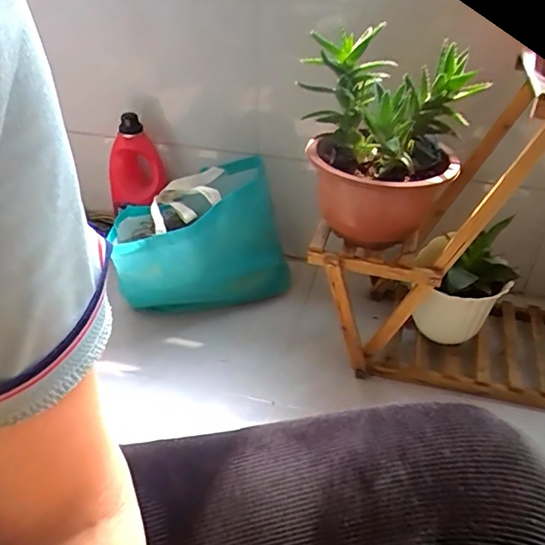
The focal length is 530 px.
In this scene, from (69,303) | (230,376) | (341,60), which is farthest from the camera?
(230,376)

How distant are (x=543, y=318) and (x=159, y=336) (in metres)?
0.768

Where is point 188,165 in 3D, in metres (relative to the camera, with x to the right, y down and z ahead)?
(-0.184, -0.233, 1.152)

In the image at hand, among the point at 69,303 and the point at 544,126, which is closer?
the point at 69,303

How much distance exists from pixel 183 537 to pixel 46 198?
200 mm

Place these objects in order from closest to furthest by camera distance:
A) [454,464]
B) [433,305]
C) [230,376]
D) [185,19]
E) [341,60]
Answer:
[454,464] < [341,60] < [433,305] < [230,376] < [185,19]

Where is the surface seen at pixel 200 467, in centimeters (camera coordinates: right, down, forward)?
(-4.2, 11.2, 30.3)

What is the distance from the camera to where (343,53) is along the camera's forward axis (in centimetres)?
79.5

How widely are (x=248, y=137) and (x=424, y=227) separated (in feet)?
1.556

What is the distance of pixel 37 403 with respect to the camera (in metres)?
0.200

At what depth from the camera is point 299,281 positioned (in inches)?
48.05

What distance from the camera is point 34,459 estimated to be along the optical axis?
0.218 metres

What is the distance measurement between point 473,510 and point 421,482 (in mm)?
26

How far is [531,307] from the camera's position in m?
1.071

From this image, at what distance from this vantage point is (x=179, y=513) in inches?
11.52

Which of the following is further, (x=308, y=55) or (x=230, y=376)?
(x=230, y=376)

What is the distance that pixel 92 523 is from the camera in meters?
0.253

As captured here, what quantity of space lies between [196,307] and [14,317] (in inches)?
34.32

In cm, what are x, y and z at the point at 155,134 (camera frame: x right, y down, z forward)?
(-27.1, -32.0, 122.0)

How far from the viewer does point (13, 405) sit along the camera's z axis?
0.193 meters

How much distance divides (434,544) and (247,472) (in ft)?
0.330

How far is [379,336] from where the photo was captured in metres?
0.919

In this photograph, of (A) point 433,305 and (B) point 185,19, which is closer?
(A) point 433,305
